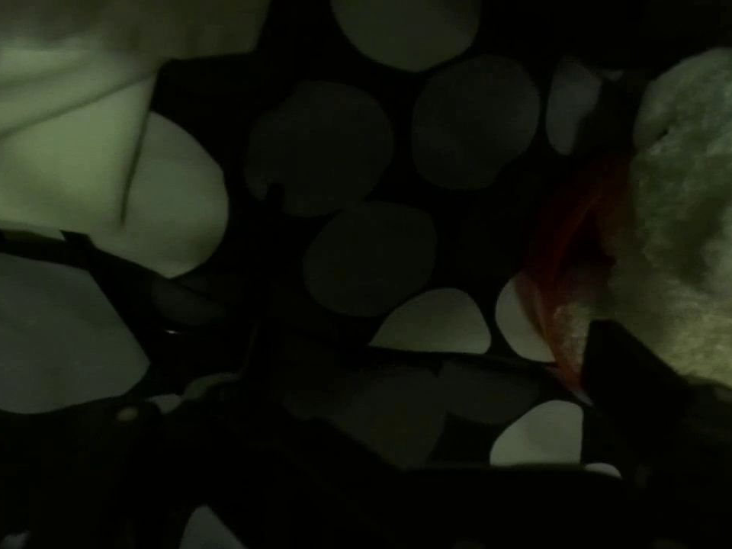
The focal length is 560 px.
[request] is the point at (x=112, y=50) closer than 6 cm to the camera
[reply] No.
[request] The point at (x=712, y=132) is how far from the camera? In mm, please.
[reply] 155 mm.
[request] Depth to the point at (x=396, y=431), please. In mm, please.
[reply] 270 mm.
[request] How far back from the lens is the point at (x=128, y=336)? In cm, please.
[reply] 22 cm.
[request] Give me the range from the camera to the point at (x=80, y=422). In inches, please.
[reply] 9 in.
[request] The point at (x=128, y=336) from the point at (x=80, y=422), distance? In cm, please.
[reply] 5 cm.
